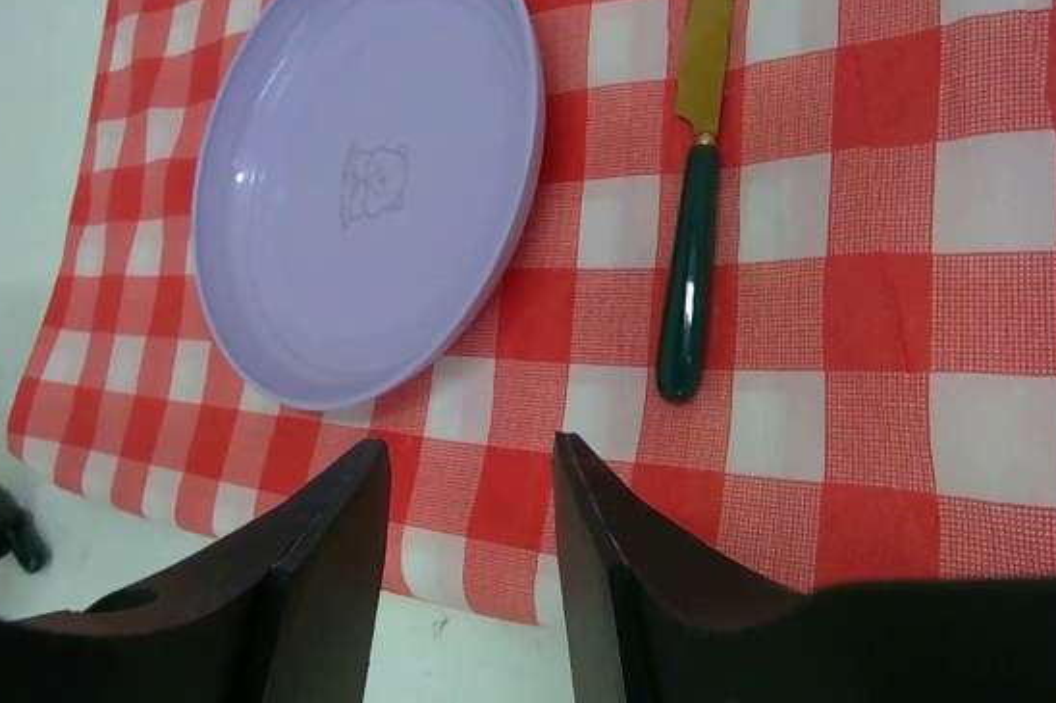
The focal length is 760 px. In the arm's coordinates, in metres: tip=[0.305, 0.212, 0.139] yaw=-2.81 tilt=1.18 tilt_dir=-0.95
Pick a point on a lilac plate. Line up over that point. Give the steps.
Lilac plate: pixel (370, 164)
Going straight down, the gripper lands at: (679, 477)
Gap right in the image ≈ -0.124 m
Gap up in the image ≈ 0.137 m
Image right, in the arm's axes = (cos(yaw), sin(yaw)) = (cos(-2.81), sin(-2.81)) = (-0.946, -0.326)
Image up, in the arm's axes = (-sin(yaw), cos(yaw)) = (0.326, -0.946)
Move = gap right * image right + gap up * image up = -0.124 * (-0.946, -0.326) + 0.137 * (0.326, -0.946) = (0.162, -0.089) m
New position = tip + move = (0.305, 0.212) + (0.162, -0.089) = (0.467, 0.123) m
Length of the move = sqrt(0.162^2 + (-0.089)^2) = 0.185 m
Lined up before the move (within 0.02 m)? 0.185 >= 0.02, so no
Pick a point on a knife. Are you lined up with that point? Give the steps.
Knife: pixel (706, 41)
Going straight down, the gripper lands at: (679, 477)
Gap right in the image ≈ 0.022 m
Gap up in the image ≈ 0.140 m
Image right, in the arm's axes = (cos(yaw), sin(yaw)) = (cos(-2.81), sin(-2.81)) = (-0.946, -0.326)
Image up, in the arm's axes = (-sin(yaw), cos(yaw)) = (0.326, -0.946)
Move = gap right * image right + gap up * image up = 0.022 * (-0.946, -0.326) + 0.140 * (0.326, -0.946) = (0.025, -0.140) m
New position = tip + move = (0.305, 0.212) + (0.025, -0.140) = (0.330, 0.072) m
Length of the move = sqrt(0.025^2 + (-0.140)^2) = 0.142 m
Lined up (within 0.02 m)? 0.142 >= 0.02, so no
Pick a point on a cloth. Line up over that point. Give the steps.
Cloth: pixel (898, 416)
Going straight down, the gripper lands at: (679, 477)
Gap right in the image ≈ 0.064 m
Gap up in the image ≈ 0.013 m
Image right, in the arm's axes = (cos(yaw), sin(yaw)) = (cos(-2.81), sin(-2.81)) = (-0.946, -0.326)
Image up, in the arm's axes = (-sin(yaw), cos(yaw)) = (0.326, -0.946)
Move = gap right * image right + gap up * image up = 0.064 * (-0.946, -0.326) + 0.013 * (0.326, -0.946) = (-0.056, -0.033) m
New position = tip + move = (0.305, 0.212) + (-0.056, -0.033) = (0.249, 0.179) m
Length of the move = sqrt((-0.056)^2 + (-0.033)^2) = 0.065 m
Lined up before the move (within 0.02 m)? 0.065 >= 0.02, so no
